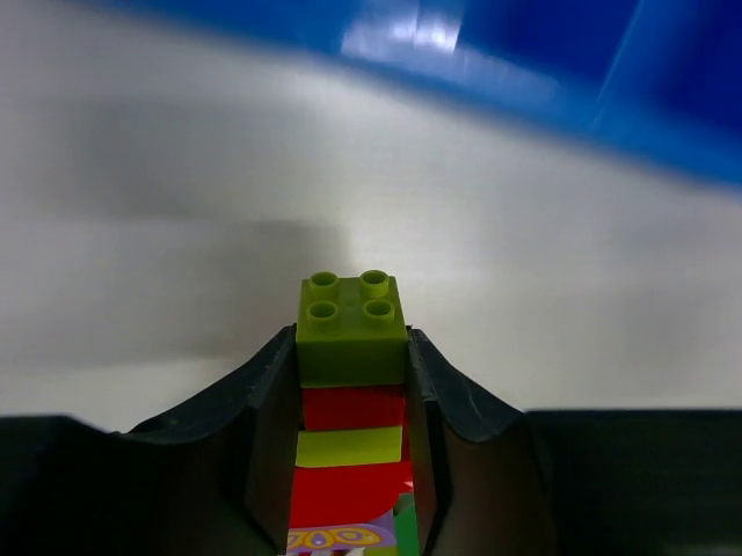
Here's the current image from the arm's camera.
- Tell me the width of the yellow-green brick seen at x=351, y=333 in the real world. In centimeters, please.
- Something like 3cm.
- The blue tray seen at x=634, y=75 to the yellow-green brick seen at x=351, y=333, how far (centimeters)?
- My estimate is 17cm.
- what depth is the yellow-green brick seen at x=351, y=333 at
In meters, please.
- It's about 0.12m away.
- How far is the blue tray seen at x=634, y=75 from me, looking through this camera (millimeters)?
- It's roughly 188mm from the lens.
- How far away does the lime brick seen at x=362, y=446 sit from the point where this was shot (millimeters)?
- I'd say 142mm.
